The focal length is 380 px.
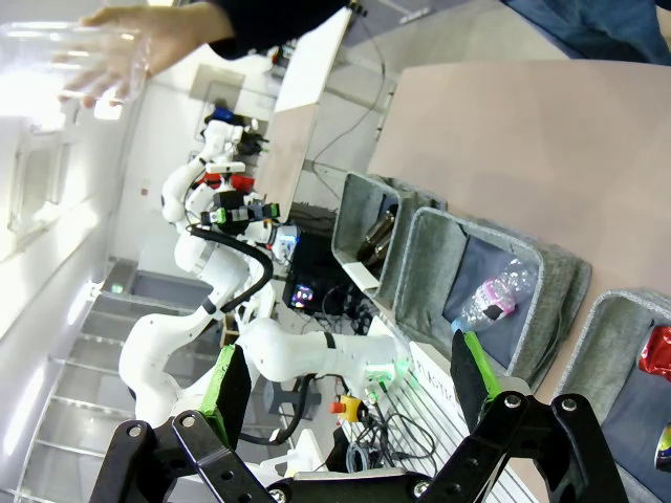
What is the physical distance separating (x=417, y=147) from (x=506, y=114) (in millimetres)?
282

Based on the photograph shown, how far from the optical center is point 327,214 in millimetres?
2173

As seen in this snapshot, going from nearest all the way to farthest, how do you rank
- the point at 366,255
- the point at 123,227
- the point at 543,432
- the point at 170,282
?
the point at 543,432 < the point at 366,255 < the point at 123,227 < the point at 170,282

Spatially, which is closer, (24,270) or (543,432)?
(543,432)

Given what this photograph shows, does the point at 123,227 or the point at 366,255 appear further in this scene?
the point at 123,227

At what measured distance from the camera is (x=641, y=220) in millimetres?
357

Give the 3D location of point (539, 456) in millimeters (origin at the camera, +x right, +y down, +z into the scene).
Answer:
(60, 58, 90)

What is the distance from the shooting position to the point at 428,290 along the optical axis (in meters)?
0.68

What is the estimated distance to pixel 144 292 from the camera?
189.52 inches

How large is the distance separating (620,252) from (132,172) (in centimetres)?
551.5

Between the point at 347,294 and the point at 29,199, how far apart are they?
230.4cm

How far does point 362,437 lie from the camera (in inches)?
41.04

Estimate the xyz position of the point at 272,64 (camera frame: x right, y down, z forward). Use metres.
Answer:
(-0.871, -2.639, 4.680)

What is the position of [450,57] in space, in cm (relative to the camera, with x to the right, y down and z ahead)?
(68.9, -122.0, 201.9)

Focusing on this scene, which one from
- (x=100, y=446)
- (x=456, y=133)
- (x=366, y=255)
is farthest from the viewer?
(x=100, y=446)

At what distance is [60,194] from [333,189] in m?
2.08

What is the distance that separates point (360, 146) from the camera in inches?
104.86

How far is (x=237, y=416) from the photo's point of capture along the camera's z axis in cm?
11.9

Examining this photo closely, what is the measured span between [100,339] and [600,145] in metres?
4.20

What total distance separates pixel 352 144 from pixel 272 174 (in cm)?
70.8

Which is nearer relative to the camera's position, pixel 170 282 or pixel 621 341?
pixel 621 341

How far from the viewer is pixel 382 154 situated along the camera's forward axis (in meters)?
1.02

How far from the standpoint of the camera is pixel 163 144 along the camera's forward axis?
187.19 inches
